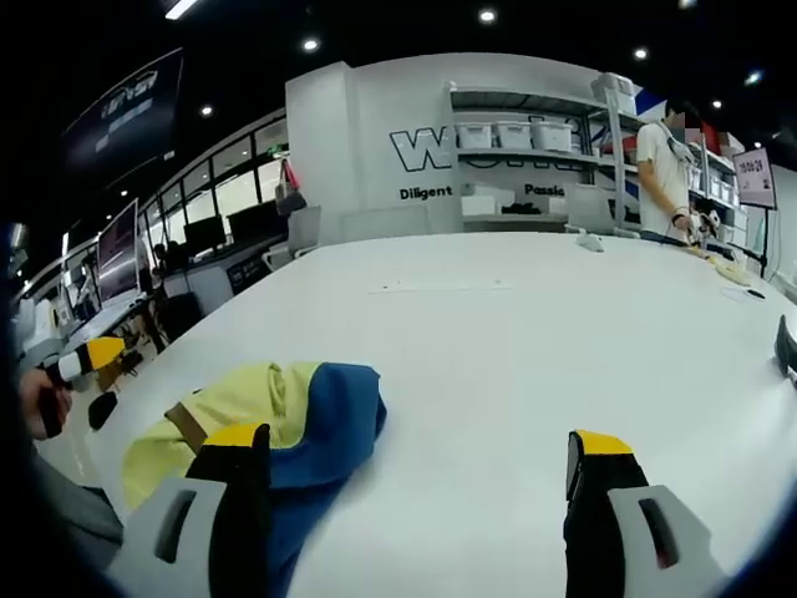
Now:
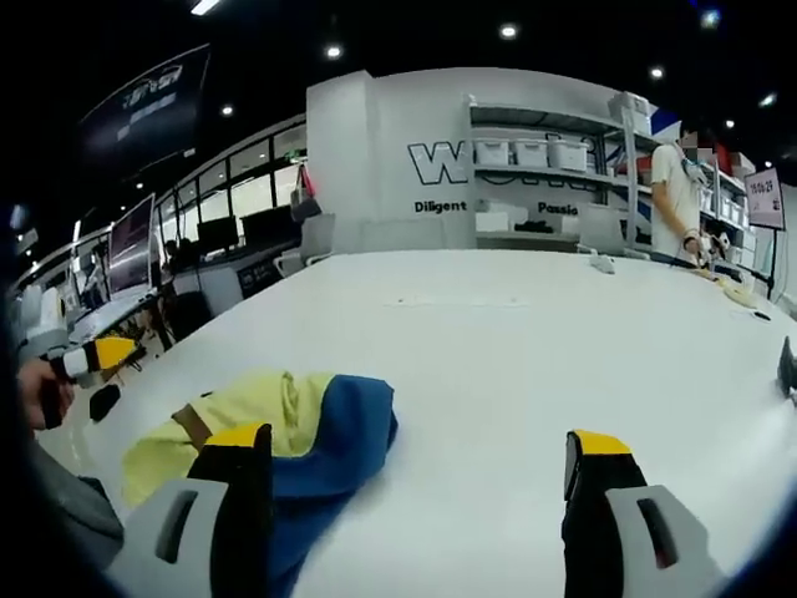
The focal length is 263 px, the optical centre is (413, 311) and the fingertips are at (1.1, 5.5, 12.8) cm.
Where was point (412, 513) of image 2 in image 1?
[403, 500]
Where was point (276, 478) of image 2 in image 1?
[272, 474]
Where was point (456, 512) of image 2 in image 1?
[447, 498]
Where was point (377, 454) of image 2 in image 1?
[366, 441]
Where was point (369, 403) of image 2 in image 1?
[355, 389]
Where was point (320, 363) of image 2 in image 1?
[306, 352]
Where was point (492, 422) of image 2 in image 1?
[480, 406]
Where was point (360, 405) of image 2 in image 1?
[346, 392]
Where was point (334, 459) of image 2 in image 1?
[322, 447]
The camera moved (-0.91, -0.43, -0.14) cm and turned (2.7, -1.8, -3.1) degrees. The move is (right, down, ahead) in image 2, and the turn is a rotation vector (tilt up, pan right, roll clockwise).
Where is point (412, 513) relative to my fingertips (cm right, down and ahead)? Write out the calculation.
Same point in image 1: (403, 500)
Lens distortion: too large to triangulate
Depth by eye: about 14.8 cm
Right of the camera: about 0.0 cm
Down from the camera: about 14.6 cm
Offset = (right, down, depth) - fingertips = (0.0, 14.6, 14.8) - (1.1, 5.5, 12.8) = (-1.1, 9.1, 2.0) cm
Is that point where the fingertips would close? no
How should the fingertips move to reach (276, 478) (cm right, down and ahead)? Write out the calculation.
Same point in image 1: (272, 474)
Lens distortion: too large to triangulate
Depth by eye: about 14.8 cm
Right of the camera: about -10.2 cm
Down from the camera: about 12.5 cm
Offset = (right, down, depth) - fingertips = (-10.2, 12.5, 14.8) - (1.1, 5.5, 12.8) = (-11.3, 7.0, 2.0) cm
Is that point where the fingertips would close? no
